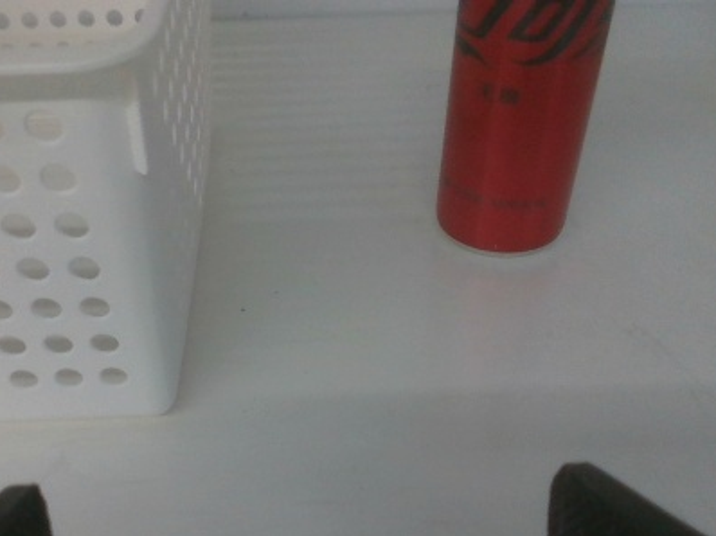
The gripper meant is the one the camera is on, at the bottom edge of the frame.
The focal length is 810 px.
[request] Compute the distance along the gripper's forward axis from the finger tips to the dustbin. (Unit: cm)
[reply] Something like 14.2 centimetres.
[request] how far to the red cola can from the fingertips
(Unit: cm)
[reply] The red cola can is 22.7 centimetres away.
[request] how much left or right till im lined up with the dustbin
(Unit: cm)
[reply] Around 8.8 centimetres left.
